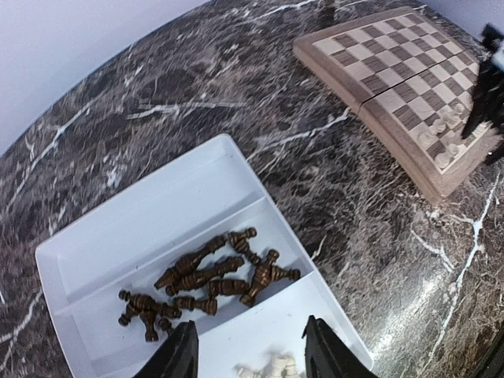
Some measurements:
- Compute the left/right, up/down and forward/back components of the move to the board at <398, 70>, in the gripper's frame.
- 0.203 m right; 0.113 m up; 0.281 m forward
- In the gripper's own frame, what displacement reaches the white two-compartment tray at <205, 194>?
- 0.046 m left; 0.034 m down; 0.197 m forward
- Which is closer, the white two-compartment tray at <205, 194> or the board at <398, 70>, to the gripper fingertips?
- the white two-compartment tray
